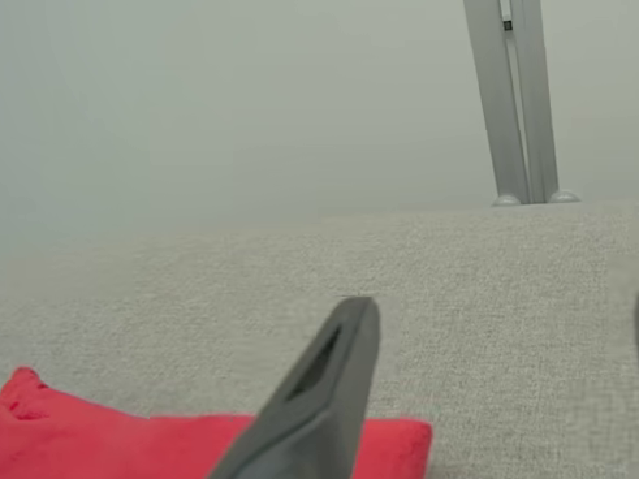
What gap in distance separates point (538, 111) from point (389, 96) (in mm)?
172

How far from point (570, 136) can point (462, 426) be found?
20.31 inches

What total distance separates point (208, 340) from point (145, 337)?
45 mm

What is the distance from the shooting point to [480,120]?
2.348ft

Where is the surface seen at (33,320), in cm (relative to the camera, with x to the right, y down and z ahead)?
(-17.8, 5.3, 46.4)

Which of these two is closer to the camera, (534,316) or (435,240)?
(534,316)

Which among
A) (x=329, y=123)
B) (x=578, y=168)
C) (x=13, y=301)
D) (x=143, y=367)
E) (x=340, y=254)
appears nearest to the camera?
(x=143, y=367)

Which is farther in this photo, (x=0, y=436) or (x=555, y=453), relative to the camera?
(x=0, y=436)

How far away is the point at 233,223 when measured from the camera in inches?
36.78

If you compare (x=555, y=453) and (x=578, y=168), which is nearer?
(x=555, y=453)

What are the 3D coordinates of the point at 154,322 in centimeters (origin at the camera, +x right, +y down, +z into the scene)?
(-9.4, 5.0, 41.2)

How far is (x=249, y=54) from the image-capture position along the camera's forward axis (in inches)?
31.44

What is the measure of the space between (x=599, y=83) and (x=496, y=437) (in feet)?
1.692

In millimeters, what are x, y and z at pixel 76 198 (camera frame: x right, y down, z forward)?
(-339, -58, 1037)

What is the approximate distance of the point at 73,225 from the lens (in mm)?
1068

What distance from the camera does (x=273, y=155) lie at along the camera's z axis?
856mm

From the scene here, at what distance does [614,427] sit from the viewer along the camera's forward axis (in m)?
0.227

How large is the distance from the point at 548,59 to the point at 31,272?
20.15 inches

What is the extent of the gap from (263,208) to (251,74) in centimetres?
18.1

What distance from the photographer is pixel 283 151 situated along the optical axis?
84.7 cm

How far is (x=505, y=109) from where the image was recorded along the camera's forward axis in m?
0.697

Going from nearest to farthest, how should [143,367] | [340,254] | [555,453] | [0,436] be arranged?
[555,453], [0,436], [143,367], [340,254]

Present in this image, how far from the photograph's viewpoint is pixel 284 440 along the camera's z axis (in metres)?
0.080
